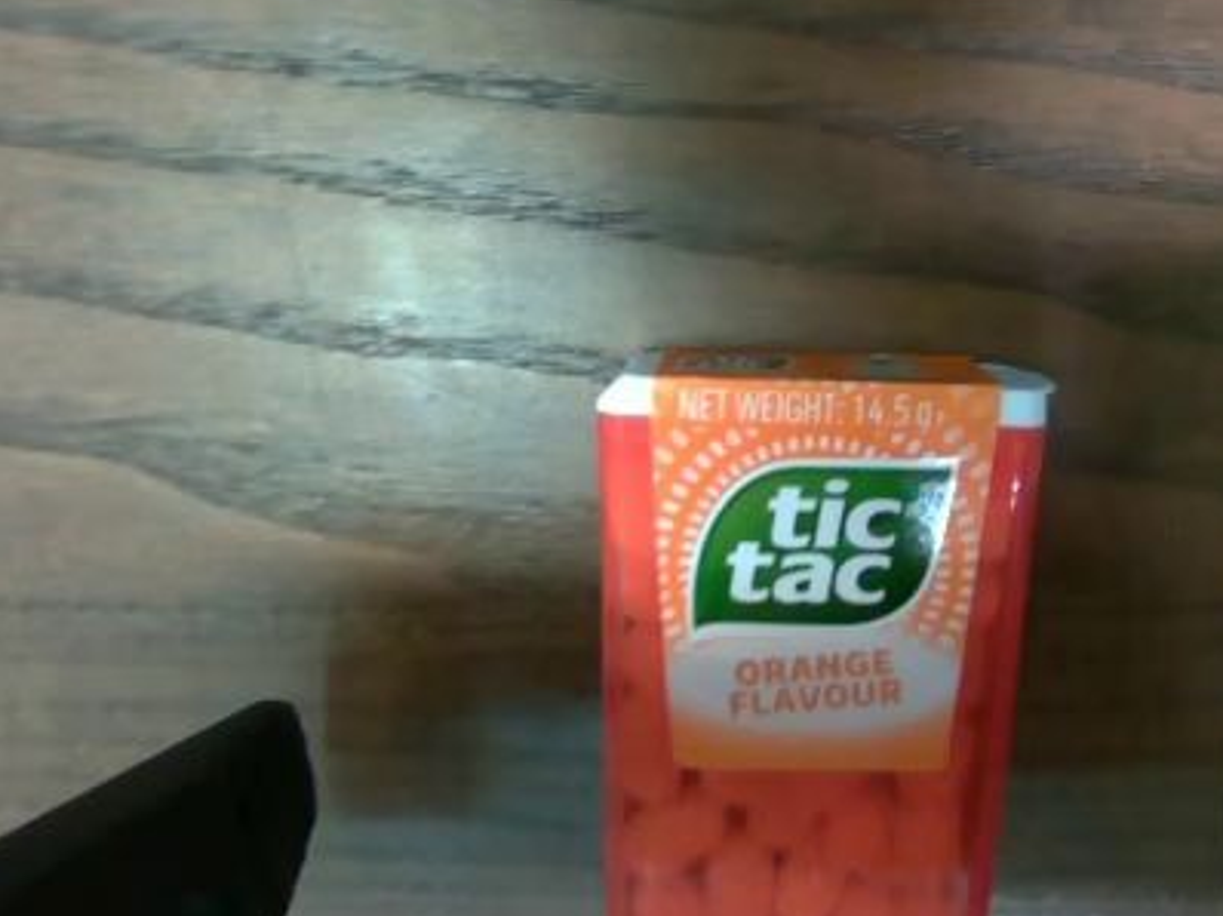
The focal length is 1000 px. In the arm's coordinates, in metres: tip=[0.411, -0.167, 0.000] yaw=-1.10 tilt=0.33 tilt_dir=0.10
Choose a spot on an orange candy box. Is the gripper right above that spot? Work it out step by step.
Orange candy box: at (821, 619)
Going straight down, the gripper lands at: (752, 777)
Error right in the image ≈ 0.005 m
Error up in the image ≈ 0.019 m
Image right, in the arm's axes = (cos(yaw), sin(yaw)) = (cos(-1.10), sin(-1.10)) = (0.454, -0.891)
Image up, in the arm's axes = (-sin(yaw), cos(yaw)) = (0.891, 0.454)
Move = error right × image right + error up × image up = 0.005 × (0.454, -0.891) + 0.019 × (0.891, 0.454) = (0.019, 0.004) m
Goal = tip + move = (0.411, -0.167) + (0.019, 0.004) = (0.430, -0.163) m
Distance to move = √(0.019² + 0.004²) = 0.019 m
Lined up (within 0.02 m)? 0.019 < 0.02, so yes
